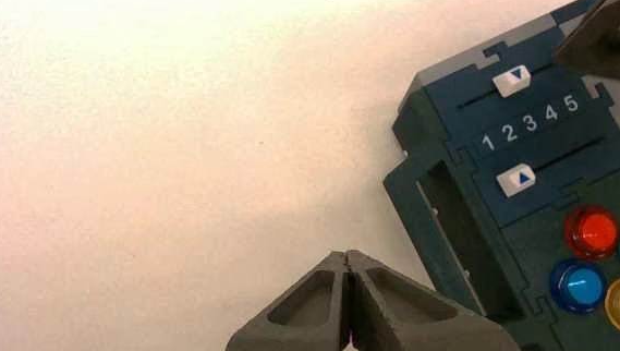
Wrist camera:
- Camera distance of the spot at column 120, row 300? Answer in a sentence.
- The photo places the spot at column 120, row 300 at a depth of 36.2 cm.
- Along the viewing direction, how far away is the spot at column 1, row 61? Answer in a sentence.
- Seen from the camera, the spot at column 1, row 61 lies at a depth of 40.1 cm.
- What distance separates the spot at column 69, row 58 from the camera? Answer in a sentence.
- The distance between the lens and the spot at column 69, row 58 is 40.0 cm.
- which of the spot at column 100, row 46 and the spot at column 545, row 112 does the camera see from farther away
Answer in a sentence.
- Comparing the spot at column 545, row 112 and the spot at column 100, row 46, the more distant object is the spot at column 100, row 46.
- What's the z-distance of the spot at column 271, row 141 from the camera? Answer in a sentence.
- The distance from the camera to the spot at column 271, row 141 is 38.4 cm.
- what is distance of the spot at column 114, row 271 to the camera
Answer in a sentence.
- The spot at column 114, row 271 is at a depth of 36.6 cm.
